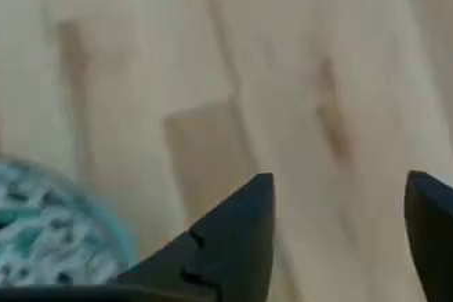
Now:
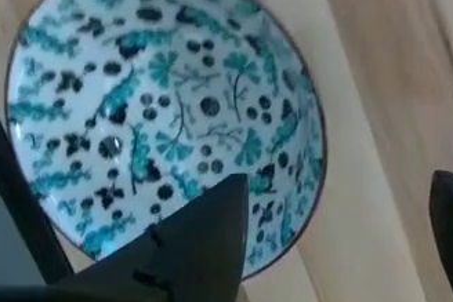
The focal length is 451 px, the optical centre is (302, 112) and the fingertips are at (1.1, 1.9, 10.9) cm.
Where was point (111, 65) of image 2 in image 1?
out of view
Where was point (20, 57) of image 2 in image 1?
out of view
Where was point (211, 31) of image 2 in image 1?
[74, 211]
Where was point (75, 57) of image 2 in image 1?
out of view
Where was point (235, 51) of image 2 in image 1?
[90, 233]
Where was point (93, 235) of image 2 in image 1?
out of view
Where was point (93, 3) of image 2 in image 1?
out of view
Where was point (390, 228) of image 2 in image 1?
out of view
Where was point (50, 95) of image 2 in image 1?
out of view
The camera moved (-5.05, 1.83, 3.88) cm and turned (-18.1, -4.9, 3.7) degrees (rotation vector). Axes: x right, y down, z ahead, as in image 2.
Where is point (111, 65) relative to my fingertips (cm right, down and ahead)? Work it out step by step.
Same point in image 1: out of view, so can't triangulate
Depth ≈ 18.6 cm
Right of the camera = (x − centre x) × depth ÷ focal length = (111 − 302) × 18.6 ÷ 451 = -7.9 cm
Down from the camera = (y − centre y) × depth ÷ focal length = (65 − 112) × 18.6 ÷ 451 = -1.9 cm
From the fingertips = (right, down, depth) − fingertips = (-7.9, -1.9, 18.6) − (1.1, 1.9, 10.9) = (-9.0, -3.8, 7.7) cm
Between the fingers? no
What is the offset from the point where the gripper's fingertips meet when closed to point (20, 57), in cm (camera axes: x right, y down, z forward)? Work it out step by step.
Same point in image 1: out of view, so can't triangulate
Depth ≈ 15.6 cm
Right of the camera = (x − centre x) × depth ÷ focal length = (20 − 302) × 15.6 ÷ 451 = -9.8 cm
Down from the camera = (y − centre y) × depth ÷ focal length = (57 − 112) × 15.6 ÷ 451 = -1.9 cm
From the fingertips = (right, down, depth) − fingertips = (-9.8, -1.9, 15.6) − (1.1, 1.9, 10.9) = (-10.9, -3.8, 4.7) cm
Between the fingers? no
